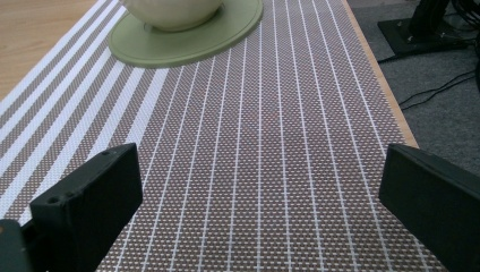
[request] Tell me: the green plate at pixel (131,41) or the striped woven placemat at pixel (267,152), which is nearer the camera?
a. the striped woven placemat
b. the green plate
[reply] a
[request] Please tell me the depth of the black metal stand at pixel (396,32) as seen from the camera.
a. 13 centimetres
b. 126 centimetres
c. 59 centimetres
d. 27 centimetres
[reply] b
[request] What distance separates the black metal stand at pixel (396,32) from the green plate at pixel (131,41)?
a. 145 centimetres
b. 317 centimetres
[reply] a
